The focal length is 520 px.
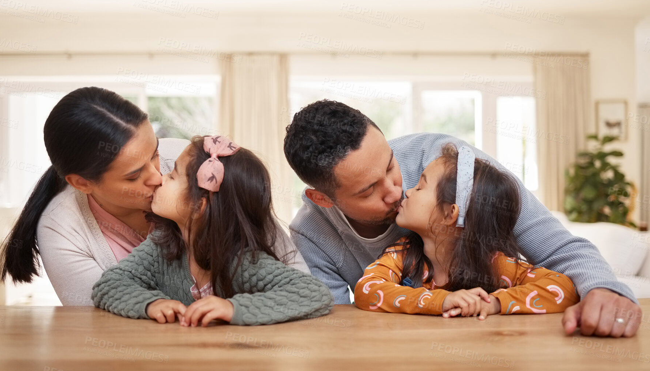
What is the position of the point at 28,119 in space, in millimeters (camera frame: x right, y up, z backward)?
(-3866, 857, -6869)

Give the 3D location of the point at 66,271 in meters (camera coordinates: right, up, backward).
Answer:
(-0.67, -0.22, -1.37)

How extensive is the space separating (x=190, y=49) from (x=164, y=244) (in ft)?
17.8

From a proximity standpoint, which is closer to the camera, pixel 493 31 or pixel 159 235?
pixel 159 235

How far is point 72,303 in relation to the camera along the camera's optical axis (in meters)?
1.37

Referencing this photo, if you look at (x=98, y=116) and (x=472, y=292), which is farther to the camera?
(x=98, y=116)

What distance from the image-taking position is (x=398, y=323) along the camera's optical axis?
1.04 m

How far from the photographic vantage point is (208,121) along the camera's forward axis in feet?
23.0

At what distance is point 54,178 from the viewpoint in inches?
61.9

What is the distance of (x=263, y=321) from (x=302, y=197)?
685 millimetres

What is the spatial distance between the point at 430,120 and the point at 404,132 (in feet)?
1.20

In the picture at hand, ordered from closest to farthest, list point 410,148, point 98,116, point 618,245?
point 98,116, point 410,148, point 618,245

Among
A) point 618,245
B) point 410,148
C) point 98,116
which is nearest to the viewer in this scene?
point 98,116

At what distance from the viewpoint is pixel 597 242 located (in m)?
3.61

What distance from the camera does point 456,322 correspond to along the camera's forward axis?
104 cm

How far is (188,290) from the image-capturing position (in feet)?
4.30

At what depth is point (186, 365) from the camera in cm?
78

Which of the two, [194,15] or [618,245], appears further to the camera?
[194,15]

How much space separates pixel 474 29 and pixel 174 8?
3.55 m

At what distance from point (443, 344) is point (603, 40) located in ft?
22.1

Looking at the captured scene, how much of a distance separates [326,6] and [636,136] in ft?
13.6

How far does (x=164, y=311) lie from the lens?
3.50ft

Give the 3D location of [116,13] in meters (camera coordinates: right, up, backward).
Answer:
(-2.41, 1.98, -6.09)
